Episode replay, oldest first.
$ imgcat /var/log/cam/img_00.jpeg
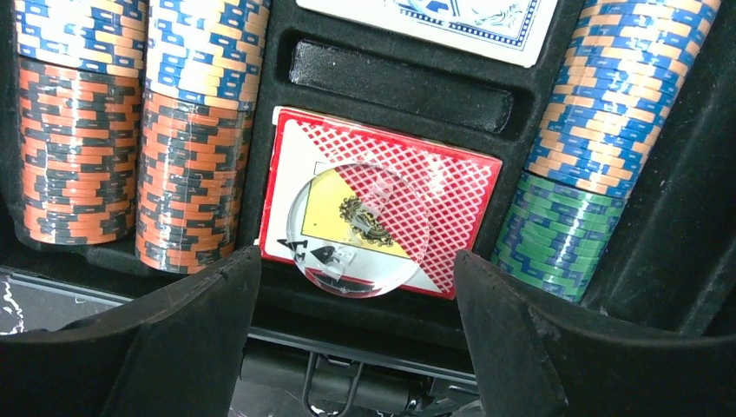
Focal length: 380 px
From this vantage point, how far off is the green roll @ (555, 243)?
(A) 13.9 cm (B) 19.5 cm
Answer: (A) 13.9 cm
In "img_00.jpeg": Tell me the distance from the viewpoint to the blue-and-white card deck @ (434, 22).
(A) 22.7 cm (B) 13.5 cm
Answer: (B) 13.5 cm
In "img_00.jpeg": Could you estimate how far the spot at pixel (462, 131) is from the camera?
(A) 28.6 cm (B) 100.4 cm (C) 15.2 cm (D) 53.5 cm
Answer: (C) 15.2 cm
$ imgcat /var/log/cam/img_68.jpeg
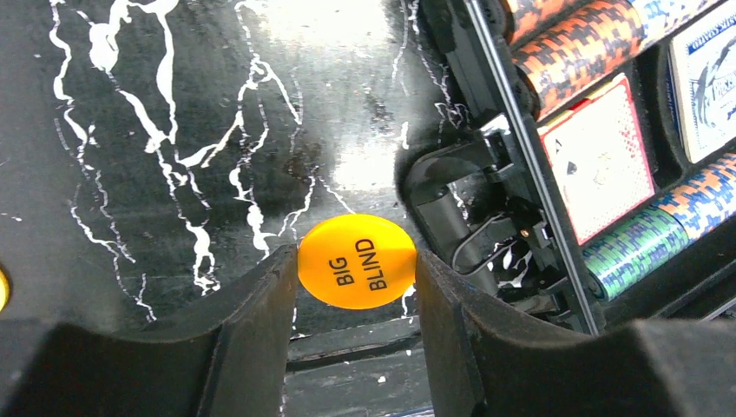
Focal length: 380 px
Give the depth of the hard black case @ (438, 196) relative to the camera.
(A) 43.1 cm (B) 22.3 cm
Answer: (B) 22.3 cm
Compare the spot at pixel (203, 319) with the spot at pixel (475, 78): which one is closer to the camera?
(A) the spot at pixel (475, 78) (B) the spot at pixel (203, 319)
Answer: (B) the spot at pixel (203, 319)
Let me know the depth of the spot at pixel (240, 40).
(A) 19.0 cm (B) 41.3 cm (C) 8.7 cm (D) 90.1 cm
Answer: (A) 19.0 cm
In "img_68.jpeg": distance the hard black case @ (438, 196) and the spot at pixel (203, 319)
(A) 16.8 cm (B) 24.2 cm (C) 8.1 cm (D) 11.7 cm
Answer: (A) 16.8 cm
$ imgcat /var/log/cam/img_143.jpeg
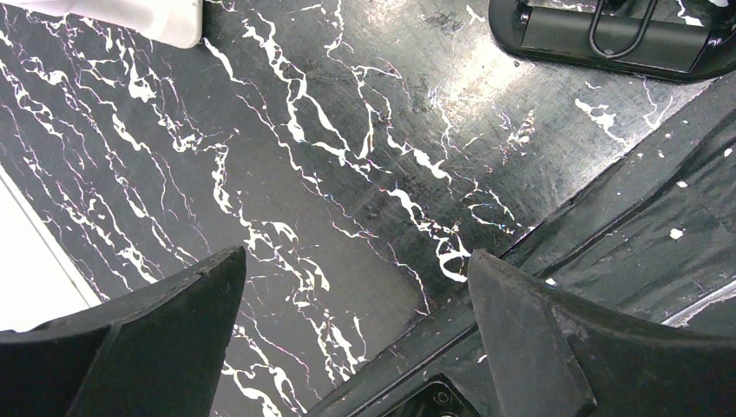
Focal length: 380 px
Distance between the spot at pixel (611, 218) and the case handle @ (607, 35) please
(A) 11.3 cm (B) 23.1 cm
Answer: (A) 11.3 cm
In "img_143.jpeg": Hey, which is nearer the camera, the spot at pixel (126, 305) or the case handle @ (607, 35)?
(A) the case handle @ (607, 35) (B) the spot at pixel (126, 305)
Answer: (B) the spot at pixel (126, 305)
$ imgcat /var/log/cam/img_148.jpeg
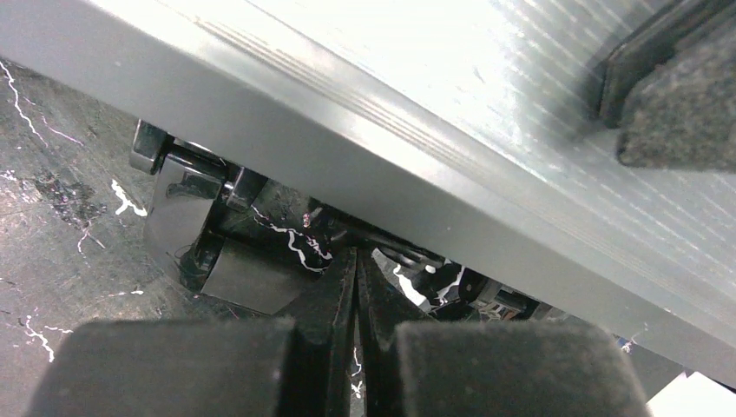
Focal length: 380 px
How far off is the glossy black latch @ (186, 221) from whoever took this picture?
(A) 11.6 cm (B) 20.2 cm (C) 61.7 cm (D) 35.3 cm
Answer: (A) 11.6 cm
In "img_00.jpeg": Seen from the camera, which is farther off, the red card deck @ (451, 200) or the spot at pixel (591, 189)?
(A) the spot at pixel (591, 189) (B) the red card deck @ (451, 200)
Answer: (B) the red card deck @ (451, 200)
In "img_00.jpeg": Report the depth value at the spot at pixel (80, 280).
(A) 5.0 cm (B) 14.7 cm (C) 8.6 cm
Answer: (B) 14.7 cm
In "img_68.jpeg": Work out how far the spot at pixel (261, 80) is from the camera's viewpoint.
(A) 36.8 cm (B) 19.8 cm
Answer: (B) 19.8 cm
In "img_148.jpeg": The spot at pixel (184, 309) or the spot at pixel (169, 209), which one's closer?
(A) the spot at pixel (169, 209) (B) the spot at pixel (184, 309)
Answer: (A) the spot at pixel (169, 209)
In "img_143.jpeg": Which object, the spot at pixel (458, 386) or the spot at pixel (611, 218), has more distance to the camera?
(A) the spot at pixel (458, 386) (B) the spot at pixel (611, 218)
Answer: (A) the spot at pixel (458, 386)
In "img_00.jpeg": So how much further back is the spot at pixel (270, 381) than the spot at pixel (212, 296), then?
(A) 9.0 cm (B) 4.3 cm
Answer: (A) 9.0 cm
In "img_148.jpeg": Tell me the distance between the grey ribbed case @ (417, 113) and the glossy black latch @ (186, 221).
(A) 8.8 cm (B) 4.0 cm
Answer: (A) 8.8 cm
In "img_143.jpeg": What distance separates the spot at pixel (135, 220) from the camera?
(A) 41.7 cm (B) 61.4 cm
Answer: (A) 41.7 cm
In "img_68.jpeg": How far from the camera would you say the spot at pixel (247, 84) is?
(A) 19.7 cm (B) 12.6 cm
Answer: (A) 19.7 cm
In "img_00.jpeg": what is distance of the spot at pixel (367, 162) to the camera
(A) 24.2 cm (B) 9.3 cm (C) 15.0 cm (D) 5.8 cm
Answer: (C) 15.0 cm
